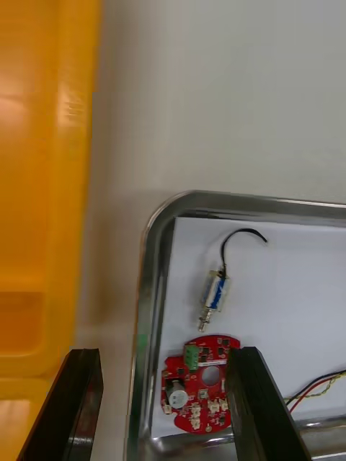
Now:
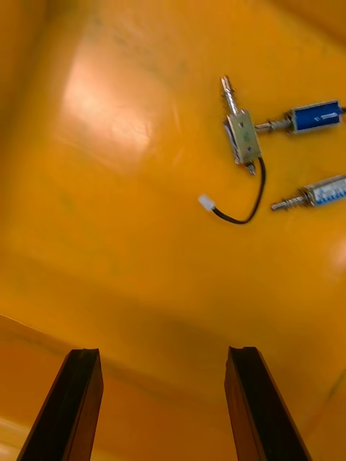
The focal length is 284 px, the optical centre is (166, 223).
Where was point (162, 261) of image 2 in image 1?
out of view
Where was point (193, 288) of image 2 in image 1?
out of view
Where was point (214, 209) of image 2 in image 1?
out of view
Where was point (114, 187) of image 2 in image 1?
out of view
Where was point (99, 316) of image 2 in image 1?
out of view
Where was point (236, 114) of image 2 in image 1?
out of view
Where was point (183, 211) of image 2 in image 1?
out of view
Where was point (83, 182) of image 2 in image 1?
out of view
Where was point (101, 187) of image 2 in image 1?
out of view
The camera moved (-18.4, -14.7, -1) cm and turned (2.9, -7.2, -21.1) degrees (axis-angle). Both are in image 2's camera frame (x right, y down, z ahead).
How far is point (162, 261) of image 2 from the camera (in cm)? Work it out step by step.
In image 1: out of view, so can't triangulate
Depth by eye ≈ 20.0 cm
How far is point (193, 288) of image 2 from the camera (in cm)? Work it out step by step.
In image 1: out of view, so can't triangulate
Depth by eye ≈ 20.4 cm
